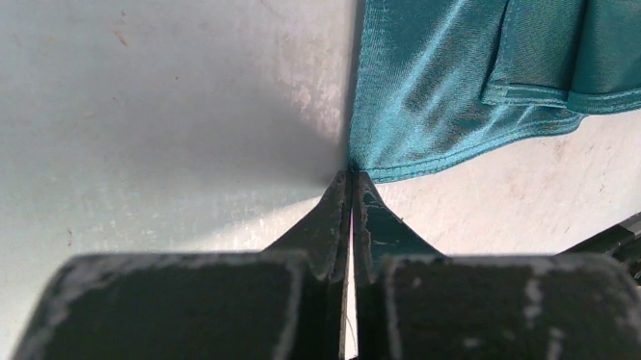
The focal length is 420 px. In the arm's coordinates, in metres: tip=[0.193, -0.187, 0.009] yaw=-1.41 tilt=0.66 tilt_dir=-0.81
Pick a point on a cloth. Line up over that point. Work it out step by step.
Cloth: at (555, 8)
Where the gripper would land: (347, 174)
Offset right in the image: about 0.103 m
Offset up in the image: about 0.047 m
Image right, in the arm's axes = (cos(yaw), sin(yaw)) = (cos(-1.41), sin(-1.41)) = (0.160, -0.987)
Image up, in the arm's axes = (-sin(yaw), cos(yaw)) = (0.987, 0.160)
Move = offset right * image right + offset up * image up = 0.103 * (0.160, -0.987) + 0.047 * (0.987, 0.160) = (0.063, -0.094) m
Goal = tip + move = (0.193, -0.187) + (0.063, -0.094) = (0.256, -0.281) m
Length of the move = sqrt(0.063^2 + (-0.094)^2) = 0.113 m
Lined up already (within 0.02 m)? 0.113 >= 0.02, so no
